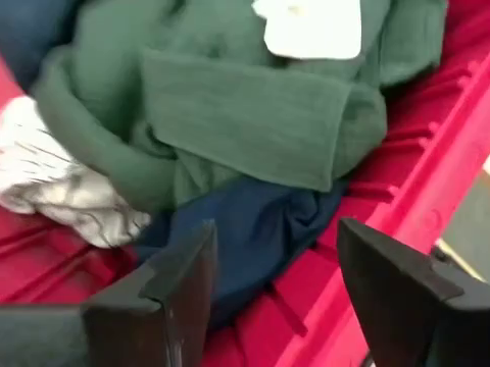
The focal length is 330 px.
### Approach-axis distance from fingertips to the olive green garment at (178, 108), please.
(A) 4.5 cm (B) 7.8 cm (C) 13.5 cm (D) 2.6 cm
B

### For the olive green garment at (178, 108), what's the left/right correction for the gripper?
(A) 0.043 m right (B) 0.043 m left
B

